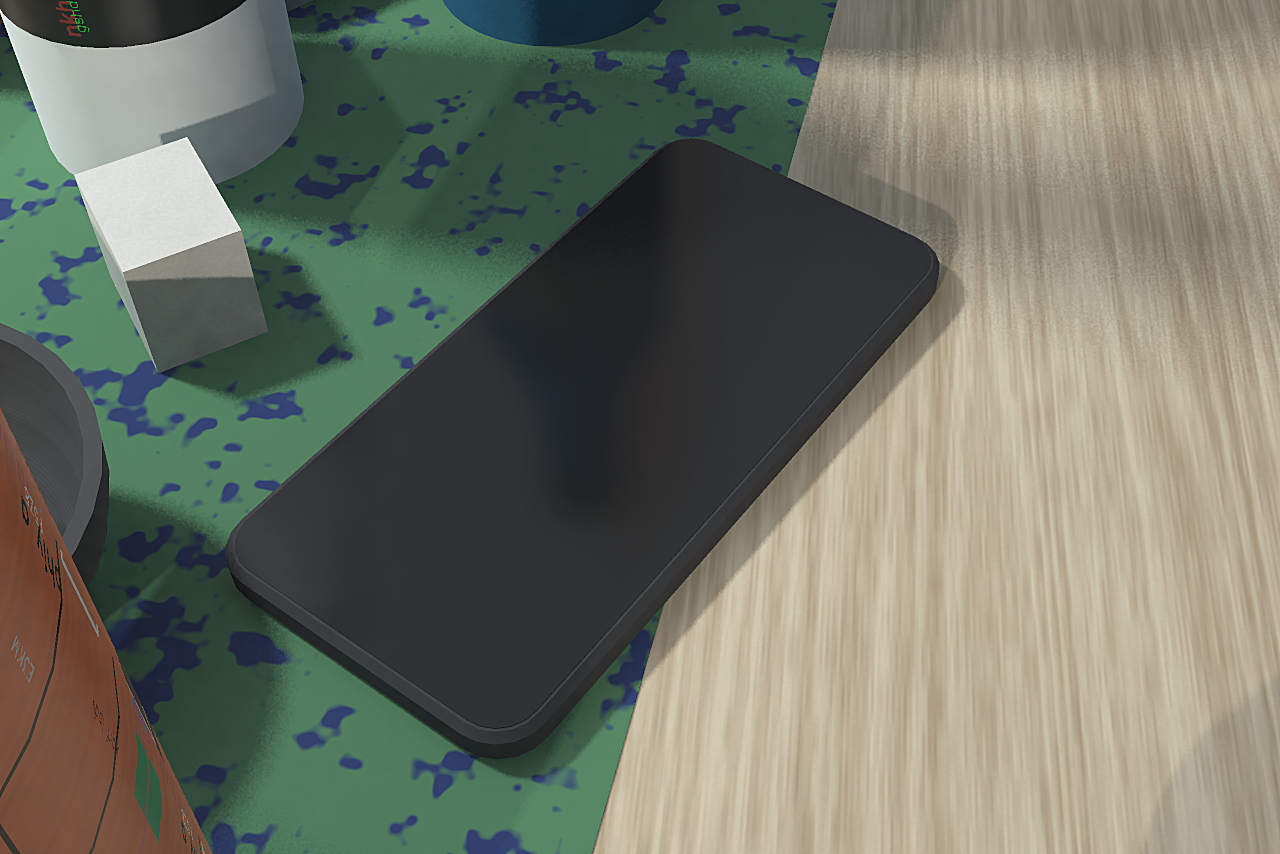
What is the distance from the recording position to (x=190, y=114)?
349mm

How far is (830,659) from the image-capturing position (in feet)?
0.928

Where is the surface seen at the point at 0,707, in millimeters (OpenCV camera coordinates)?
(-49, 21, 123)

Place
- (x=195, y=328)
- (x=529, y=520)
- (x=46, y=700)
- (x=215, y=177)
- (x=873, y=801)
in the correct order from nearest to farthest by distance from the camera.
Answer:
(x=46, y=700)
(x=873, y=801)
(x=529, y=520)
(x=195, y=328)
(x=215, y=177)

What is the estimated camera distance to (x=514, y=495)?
0.296 m

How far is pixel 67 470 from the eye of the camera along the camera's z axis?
0.943 feet

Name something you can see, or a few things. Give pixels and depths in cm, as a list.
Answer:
- block (173, 253): 30.9 cm

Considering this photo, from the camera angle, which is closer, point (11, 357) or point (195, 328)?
point (11, 357)

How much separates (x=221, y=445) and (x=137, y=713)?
0.522ft

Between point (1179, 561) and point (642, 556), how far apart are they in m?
0.099

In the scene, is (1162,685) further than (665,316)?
No

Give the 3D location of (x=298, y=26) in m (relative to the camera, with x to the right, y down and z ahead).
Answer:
(-0.085, -0.100, 0.403)

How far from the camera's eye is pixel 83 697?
140mm

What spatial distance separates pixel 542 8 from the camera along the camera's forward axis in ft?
1.275

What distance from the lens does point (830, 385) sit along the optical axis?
313 mm

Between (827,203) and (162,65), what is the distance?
143 millimetres

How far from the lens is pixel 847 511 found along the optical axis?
30.4 cm
